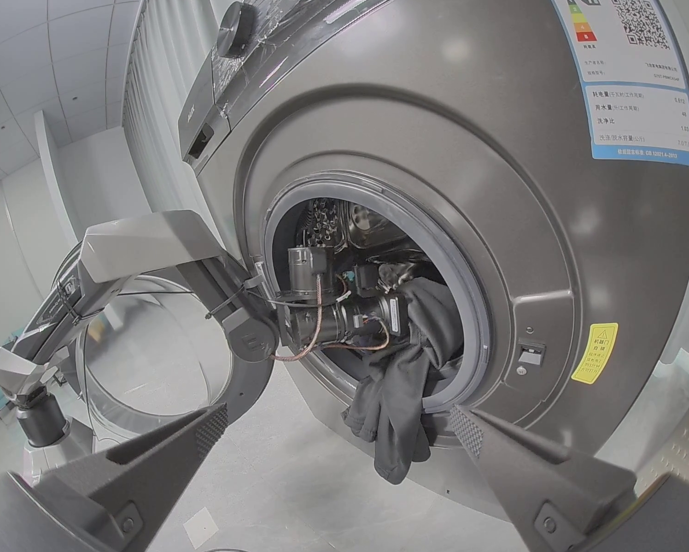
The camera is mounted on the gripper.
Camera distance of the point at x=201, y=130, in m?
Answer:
Its depth is about 0.278 m.
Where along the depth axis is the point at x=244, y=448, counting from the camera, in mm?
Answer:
611 mm, roughly.
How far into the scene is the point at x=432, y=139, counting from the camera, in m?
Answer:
About 0.135 m from the camera.
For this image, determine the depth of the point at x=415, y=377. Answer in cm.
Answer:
It's about 29.7 cm away.
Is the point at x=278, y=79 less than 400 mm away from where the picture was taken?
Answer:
Yes.
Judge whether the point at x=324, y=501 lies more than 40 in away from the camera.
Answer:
No.
